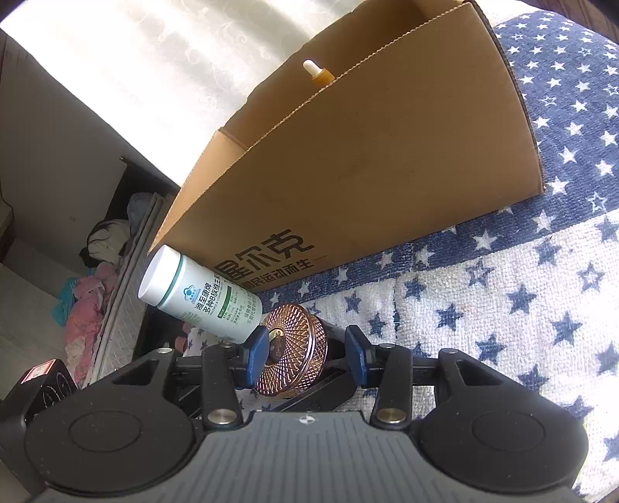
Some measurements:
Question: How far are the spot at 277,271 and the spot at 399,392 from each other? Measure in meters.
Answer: 0.17 meters.

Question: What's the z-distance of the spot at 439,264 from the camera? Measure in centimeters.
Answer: 14 centimeters.

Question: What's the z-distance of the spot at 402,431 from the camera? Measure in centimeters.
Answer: 5 centimeters.

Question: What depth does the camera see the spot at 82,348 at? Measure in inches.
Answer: 58 inches.

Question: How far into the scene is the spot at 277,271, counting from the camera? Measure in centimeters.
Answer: 22 centimeters.

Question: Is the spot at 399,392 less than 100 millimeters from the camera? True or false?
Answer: True.

